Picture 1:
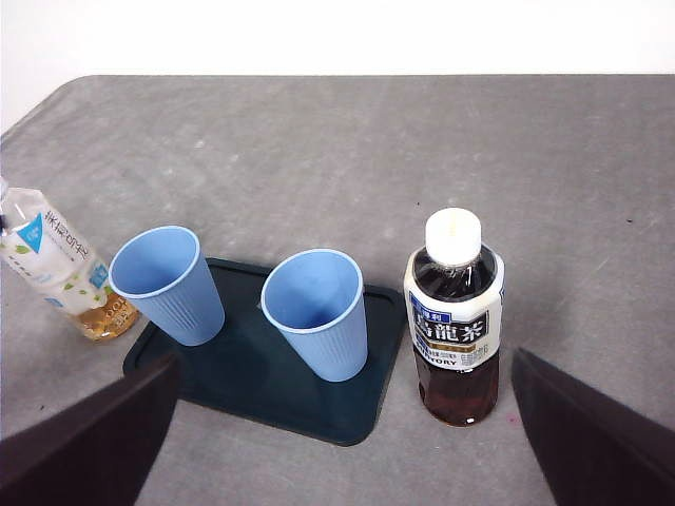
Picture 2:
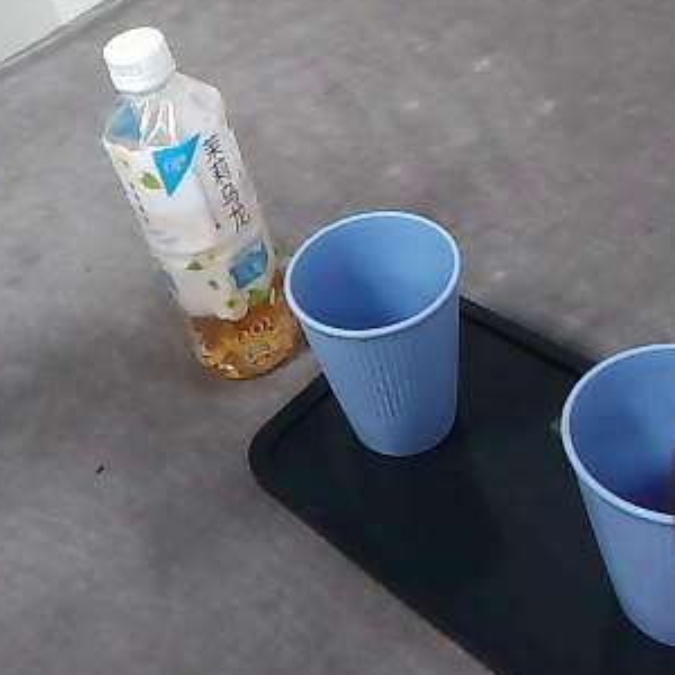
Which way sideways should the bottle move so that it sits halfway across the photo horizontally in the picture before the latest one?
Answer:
left
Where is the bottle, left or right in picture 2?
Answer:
left
